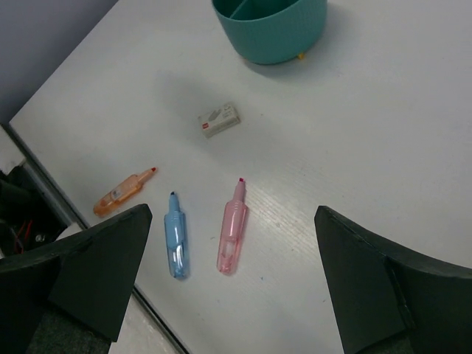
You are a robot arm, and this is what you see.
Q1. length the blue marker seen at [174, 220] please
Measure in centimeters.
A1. Best guess, 11.3 centimeters.

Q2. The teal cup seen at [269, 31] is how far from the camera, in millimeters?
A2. 352 millimeters or so.

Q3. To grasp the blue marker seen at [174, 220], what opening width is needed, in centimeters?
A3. It measures about 2.5 centimeters.

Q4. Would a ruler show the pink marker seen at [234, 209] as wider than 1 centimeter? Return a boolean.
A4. true

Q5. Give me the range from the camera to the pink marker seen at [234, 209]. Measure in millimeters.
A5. The depth is 350 millimeters.

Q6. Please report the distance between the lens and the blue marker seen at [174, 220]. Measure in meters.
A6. That's 0.372 meters.

